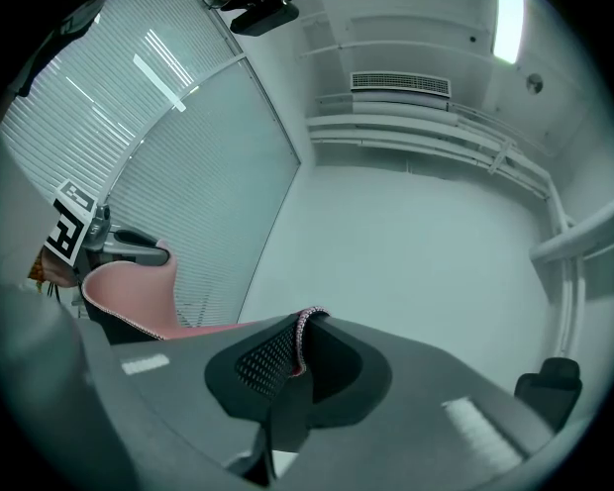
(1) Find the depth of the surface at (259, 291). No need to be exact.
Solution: Roughly 120 cm.
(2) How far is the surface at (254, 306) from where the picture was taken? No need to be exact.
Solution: 116 cm or so.
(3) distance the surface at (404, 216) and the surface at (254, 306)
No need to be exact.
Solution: Roughly 149 cm.
